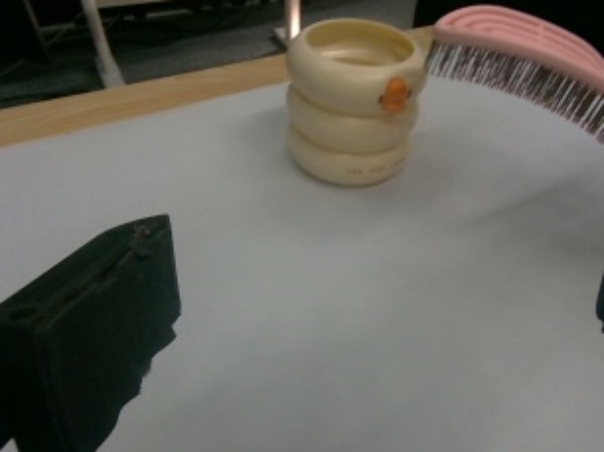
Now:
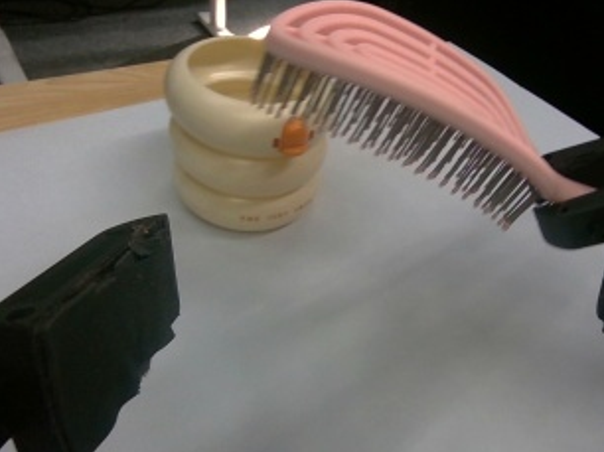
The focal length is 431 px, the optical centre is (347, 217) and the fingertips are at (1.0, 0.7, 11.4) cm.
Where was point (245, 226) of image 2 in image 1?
[350, 179]
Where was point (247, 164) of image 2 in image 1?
[355, 122]
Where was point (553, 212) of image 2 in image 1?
out of view
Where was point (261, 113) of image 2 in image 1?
[369, 74]
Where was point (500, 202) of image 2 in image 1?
[598, 125]
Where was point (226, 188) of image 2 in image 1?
[335, 145]
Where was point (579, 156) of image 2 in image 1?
out of view
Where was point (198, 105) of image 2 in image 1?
[317, 71]
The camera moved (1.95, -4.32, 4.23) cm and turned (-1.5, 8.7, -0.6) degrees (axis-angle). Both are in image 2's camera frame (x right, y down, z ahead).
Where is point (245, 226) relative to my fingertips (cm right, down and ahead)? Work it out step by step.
Match in image 1: (350, 179)
Lens distortion: small
Without the rotation = (350, 179) rotated by (1.5, -8.7, 0.6) degrees = (284, 167)
Disparity in y = 167 - 226 = -59 px
Pixels from centre = 167 - 217 = -50 px
Depth = (focal length · move down - pixels from centre · move ahead) / disparity = (431 · (-4.32) - (-50) · 4.23) / (-59) = (-1861.92 - (-211.5)) / (-59) = -1650.42 / (-59) = 28.0 cm
Right of the camera = (x - centre x) · depth / focal length = (245 - 347) · 28.0 / 431 = -6.6 cm
Down from the camera = (y - centre y) · depth / focal length = (226 - 217) · 28.0 / 431 = 0.6 cm
From the fingertips = (right, down, depth) - fingertips = (-6.6, 0.6, 28.0) - (1.0, 0.7, 11.4) = (-7.6, -0.1, 16.6) cm
Would the fingertips close on that exact spot? no
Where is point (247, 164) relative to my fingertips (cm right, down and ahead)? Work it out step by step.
Match in image 1: (355, 122)
Lens distortion: small
Without the rotation = (355, 122) rotated by (1.5, -8.7, 0.6) degrees = (290, 109)
Disparity in y = 109 - 164 = -55 px
Pixels from centre = 109 - 217 = -108 px
Depth = (focal length · move down - pixels from centre · move ahead) / disparity = (431 · (-4.32) - (-108) · 4.23) / (-55) = (-1861.92 - (-456.84)) / (-55) = -1405.08 / (-55) = 25.5 cm
Right of the camera = (x - centre x) · depth / focal length = (247 - 347) · 25.5 / 431 = -5.9 cm
Down from the camera = (y - centre y) · depth / focal length = (164 - 217) · 25.5 / 431 = -3.1 cm
From the fingertips = (right, down, depth) - fingertips = (-5.9, -3.1, 25.5) - (1.0, 0.7, 11.4) = (-6.9, -3.8, 14.1) cm
Would the fingertips close on that exact spot? no
